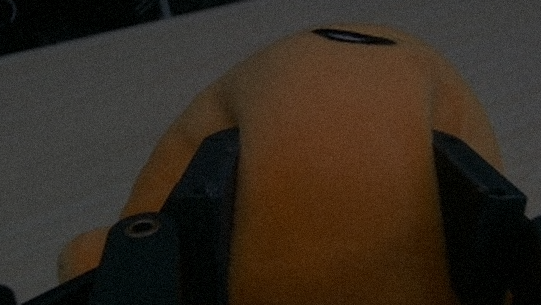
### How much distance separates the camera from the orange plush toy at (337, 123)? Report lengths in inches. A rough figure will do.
3

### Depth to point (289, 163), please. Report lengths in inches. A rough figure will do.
3

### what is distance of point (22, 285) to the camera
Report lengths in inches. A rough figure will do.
8

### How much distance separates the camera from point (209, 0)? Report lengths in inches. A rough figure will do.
85

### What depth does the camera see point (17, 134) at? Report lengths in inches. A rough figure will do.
12

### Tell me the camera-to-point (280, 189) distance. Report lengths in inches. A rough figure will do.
3

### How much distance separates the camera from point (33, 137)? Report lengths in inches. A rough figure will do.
12

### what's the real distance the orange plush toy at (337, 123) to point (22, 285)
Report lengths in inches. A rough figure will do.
8

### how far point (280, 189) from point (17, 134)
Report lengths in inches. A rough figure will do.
11

